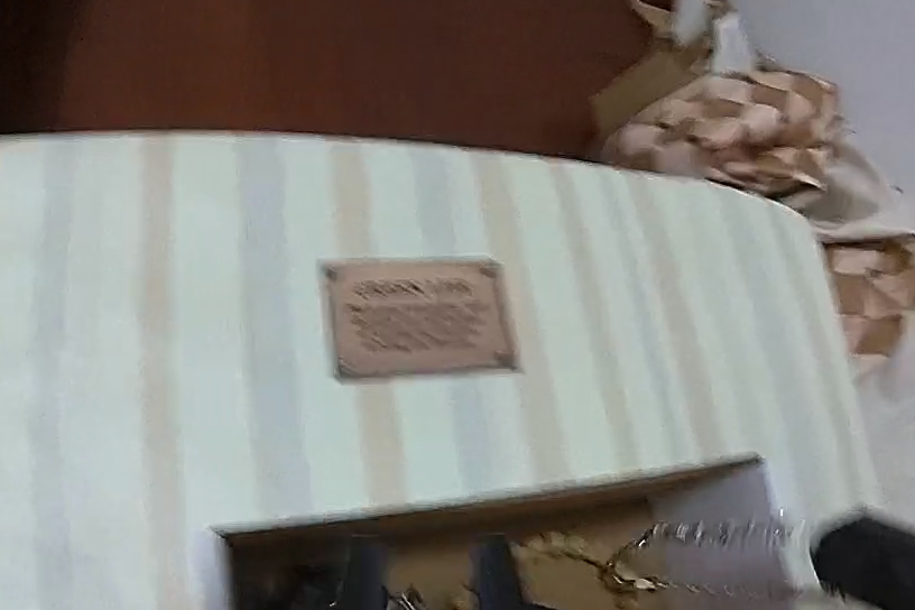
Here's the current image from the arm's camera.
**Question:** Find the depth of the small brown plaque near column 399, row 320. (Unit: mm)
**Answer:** about 267 mm

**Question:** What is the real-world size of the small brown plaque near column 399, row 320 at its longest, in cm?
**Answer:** about 7.3 cm

